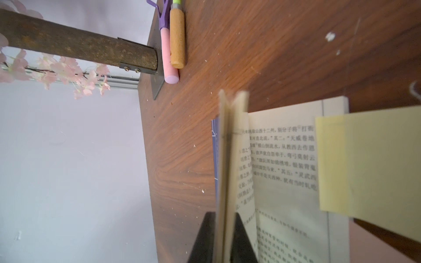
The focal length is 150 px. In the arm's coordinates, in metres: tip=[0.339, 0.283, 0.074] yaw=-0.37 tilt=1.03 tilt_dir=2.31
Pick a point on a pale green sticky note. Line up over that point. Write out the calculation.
Pale green sticky note: pixel (368, 168)
Spot straight below the gripper: (269, 193)
Error right in the picture ~ 0.058 m
Error up in the picture ~ 0.034 m
Picture right, in the arm's axes = (cos(yaw), sin(yaw)) = (cos(-0.37), sin(-0.37)) = (0.932, -0.362)
Picture up, in the arm's axes = (-sin(yaw), cos(yaw)) = (0.362, 0.932)
Move = error right * picture right + error up * picture up = 0.058 * (0.932, -0.362) + 0.034 * (0.362, 0.932) = (0.066, 0.011) m
New position = tip + move = (0.339, 0.283) + (0.066, 0.011) = (0.405, 0.294) m
Length of the move = sqrt(0.066**2 + 0.011**2) = 0.067 m
Lined up to begin with (within 0.02 m)? 0.067 >= 0.02, so no
